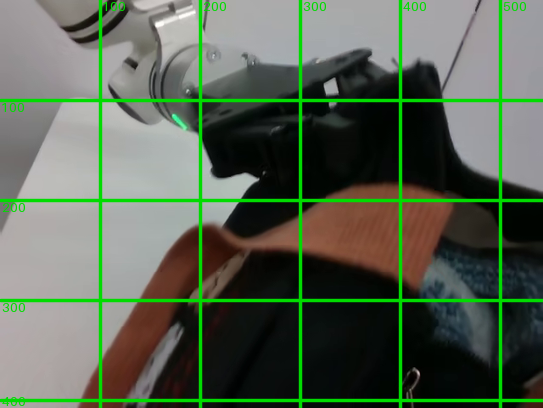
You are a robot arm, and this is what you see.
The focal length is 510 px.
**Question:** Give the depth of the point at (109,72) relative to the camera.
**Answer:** 0.76 m

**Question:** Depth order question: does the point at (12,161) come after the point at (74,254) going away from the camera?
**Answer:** Yes

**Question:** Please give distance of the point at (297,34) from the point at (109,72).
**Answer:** 0.28 m

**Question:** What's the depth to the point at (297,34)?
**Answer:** 0.77 m

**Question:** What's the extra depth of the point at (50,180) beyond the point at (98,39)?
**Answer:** 0.22 m

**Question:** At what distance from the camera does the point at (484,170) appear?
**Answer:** 0.76 m

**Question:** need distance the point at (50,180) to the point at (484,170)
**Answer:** 0.59 m

